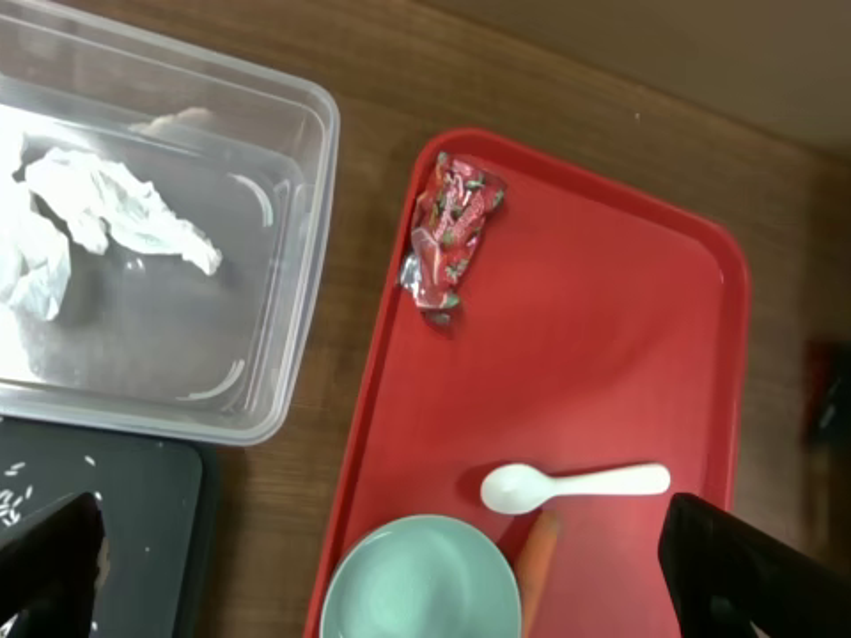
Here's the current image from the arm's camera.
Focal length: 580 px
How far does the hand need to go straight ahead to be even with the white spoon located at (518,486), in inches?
Close to 8.9 in.
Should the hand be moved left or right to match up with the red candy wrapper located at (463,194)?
Right!
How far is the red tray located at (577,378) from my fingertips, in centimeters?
Around 36.1 cm, I'd say.
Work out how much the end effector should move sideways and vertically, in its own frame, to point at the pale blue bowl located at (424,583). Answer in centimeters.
It's 2.3 cm right and 23.0 cm down in the gripper's frame.
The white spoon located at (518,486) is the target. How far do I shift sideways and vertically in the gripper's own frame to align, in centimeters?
In the end effector's frame, pointing the fingers straight at the white spoon located at (518,486) calls for a shift of 8.8 cm right and 19.7 cm down.
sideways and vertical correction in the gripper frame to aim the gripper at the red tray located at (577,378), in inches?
To center the red tray located at (577,378) on the tool axis, the gripper moves 5.5 in right and 6.1 in down.
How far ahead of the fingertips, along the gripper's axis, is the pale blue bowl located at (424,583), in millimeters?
Approx. 175 mm.
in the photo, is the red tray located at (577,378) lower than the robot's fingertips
No.
